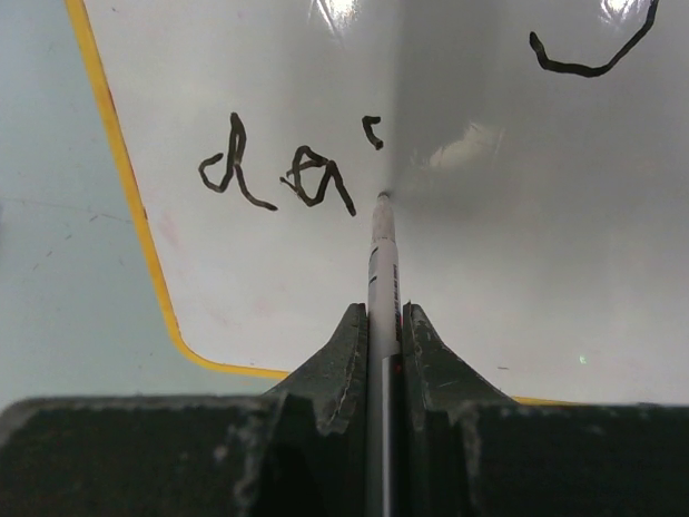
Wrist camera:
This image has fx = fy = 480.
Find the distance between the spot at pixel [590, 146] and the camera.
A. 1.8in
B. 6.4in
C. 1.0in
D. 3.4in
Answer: B
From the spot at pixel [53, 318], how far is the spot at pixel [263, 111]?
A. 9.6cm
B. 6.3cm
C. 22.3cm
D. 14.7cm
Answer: C
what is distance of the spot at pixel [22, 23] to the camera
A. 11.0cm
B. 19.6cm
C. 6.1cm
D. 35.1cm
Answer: D
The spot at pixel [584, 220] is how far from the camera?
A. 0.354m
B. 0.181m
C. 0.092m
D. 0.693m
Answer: B
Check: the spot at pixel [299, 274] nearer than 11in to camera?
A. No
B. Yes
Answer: B
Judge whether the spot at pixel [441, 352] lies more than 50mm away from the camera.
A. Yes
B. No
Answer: A
